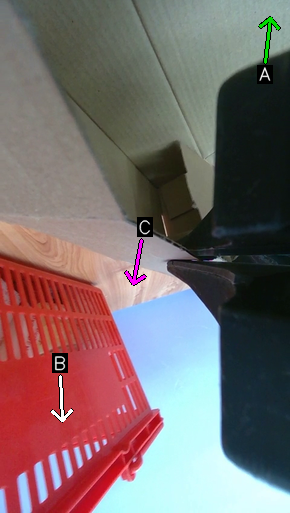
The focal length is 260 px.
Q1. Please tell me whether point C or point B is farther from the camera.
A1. point C

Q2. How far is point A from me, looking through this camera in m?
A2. 0.140

